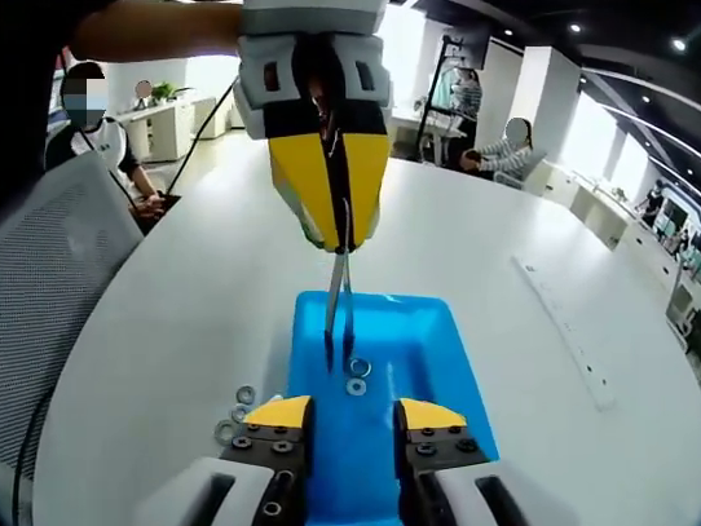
(1) The spot at x=462, y=144 is how far from the spot at x=488, y=261, in feet? Roughly is fine.
Solution: 7 ft
(2) Can you see whether the spot at x=493, y=93 or the spot at x=467, y=172 is farther from the camera?
Solution: the spot at x=493, y=93
(3) Which sits in front relative to the camera, the spot at x=440, y=459 or the spot at x=462, y=144?
Solution: the spot at x=440, y=459
(4) How much more distant from the viewpoint is the spot at x=510, y=153 than the spot at x=571, y=339, in feet? Roughly is fine.
Solution: 5 ft
(5) Is it more than 0.94 ft from the camera to the spot at x=488, y=261? Answer yes or no.
Solution: yes
(6) What distance is there between the spot at x=440, y=459 and the spot at x=493, y=93, in feet? Roughly is fine.
Solution: 15 ft
